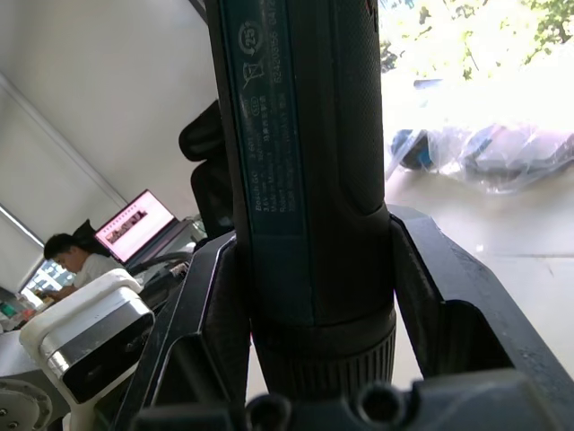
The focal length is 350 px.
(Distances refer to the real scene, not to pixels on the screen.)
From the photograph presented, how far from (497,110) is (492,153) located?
0.249 feet

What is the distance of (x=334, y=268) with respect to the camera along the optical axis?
7.4 cm

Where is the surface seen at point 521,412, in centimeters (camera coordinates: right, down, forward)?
(2.6, 2.3, 3.9)

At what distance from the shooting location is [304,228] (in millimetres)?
70

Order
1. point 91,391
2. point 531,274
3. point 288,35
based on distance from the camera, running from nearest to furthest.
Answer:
point 288,35 < point 91,391 < point 531,274

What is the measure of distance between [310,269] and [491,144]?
0.329 m

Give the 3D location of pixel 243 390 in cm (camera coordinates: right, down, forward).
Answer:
(-1.0, 3.9, 7.6)

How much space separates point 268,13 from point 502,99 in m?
0.400

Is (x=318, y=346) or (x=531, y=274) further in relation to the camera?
(x=531, y=274)

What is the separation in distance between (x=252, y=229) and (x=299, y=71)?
3.3 centimetres

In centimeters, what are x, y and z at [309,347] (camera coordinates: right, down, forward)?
(0.5, 3.1, 7.9)

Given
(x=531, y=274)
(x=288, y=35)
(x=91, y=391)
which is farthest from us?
(x=531, y=274)

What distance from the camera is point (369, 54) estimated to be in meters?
0.068

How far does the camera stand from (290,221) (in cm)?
7.0

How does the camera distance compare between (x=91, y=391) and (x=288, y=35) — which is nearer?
(x=288, y=35)

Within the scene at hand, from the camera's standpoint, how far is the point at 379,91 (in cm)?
7.3

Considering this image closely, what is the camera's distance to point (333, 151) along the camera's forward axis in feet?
0.224

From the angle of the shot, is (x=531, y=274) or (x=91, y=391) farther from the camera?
(x=531, y=274)

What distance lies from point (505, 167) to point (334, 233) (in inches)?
11.97

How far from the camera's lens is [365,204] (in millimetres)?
74

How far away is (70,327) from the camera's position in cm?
13.4

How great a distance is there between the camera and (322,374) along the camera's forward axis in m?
0.081

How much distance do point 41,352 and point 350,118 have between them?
13.8 cm
